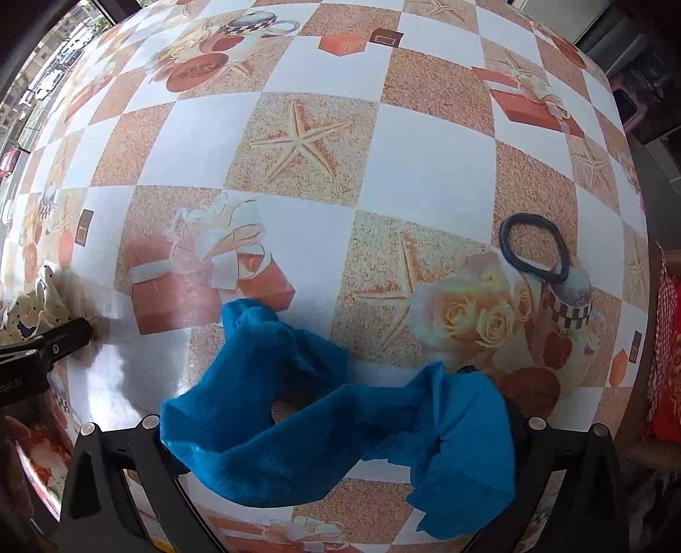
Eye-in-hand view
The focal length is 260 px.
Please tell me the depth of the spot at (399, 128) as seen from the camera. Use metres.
0.110

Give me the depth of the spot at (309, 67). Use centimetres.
11.1

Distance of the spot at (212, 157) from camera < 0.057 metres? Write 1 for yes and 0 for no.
0

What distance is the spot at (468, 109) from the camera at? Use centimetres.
11.0

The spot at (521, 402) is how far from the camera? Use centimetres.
10.8

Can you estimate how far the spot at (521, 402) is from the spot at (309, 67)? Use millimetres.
223

